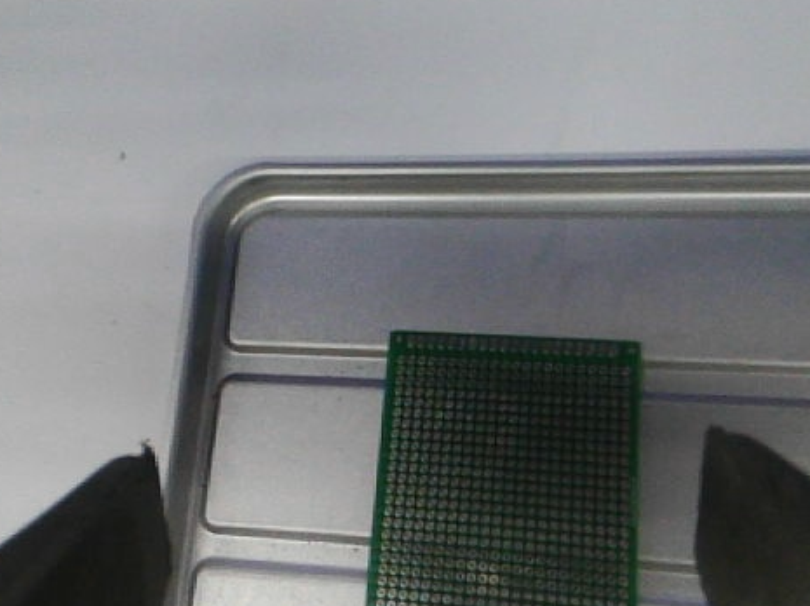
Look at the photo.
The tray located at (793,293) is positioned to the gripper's right.
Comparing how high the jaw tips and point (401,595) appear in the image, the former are higher.
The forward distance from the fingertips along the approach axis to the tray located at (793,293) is 0.090 metres.
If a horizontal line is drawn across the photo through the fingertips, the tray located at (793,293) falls above it.
